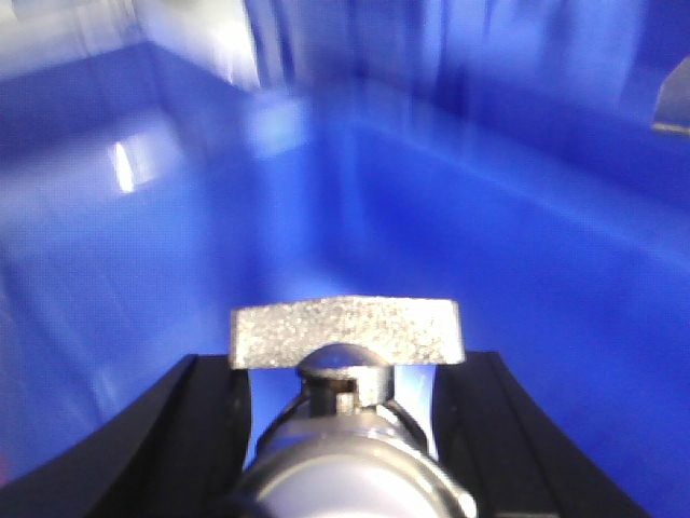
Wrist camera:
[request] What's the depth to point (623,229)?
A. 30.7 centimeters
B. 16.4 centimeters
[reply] A
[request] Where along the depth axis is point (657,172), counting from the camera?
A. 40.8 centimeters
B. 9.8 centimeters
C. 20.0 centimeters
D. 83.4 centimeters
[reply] A
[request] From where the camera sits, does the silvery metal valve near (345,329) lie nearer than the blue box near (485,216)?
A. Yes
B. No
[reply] A
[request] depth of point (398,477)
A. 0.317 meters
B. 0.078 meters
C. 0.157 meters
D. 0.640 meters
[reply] B
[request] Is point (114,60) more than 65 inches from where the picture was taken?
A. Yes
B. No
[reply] B
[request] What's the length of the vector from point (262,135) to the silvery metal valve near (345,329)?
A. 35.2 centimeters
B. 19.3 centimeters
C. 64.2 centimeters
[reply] A
